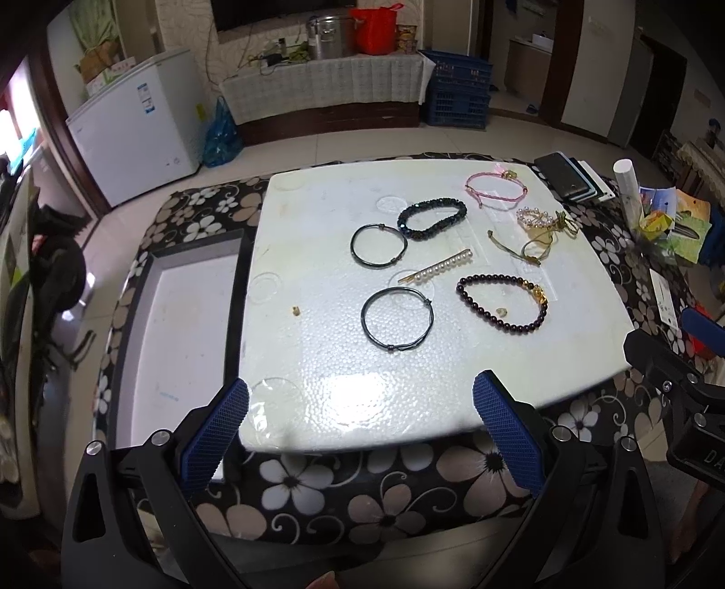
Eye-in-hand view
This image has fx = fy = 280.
1. How far away from the viewer does the point at column 201, row 162 sit? Round it.
137 centimetres
2. Tell me the distance from the viewpoint to the point at column 455, row 253. Round it.
21 centimetres
3. Depth-wise, how much farther is the point at column 422, row 197 than the point at column 366, row 254? Round it.
4 centimetres
4. Give the depth of the point at column 341, row 185 relative to the camera. Round it.
27 centimetres
5. Tell which is farther away: the point at column 443, row 230 or the point at column 493, row 89.
The point at column 493, row 89
6. How far is the point at column 443, row 230 located from the point at column 493, row 89? Round it.
331 centimetres
7. How long would a straight line from the point at column 422, row 197 to the point at column 366, row 254 be? Round it.
9 centimetres
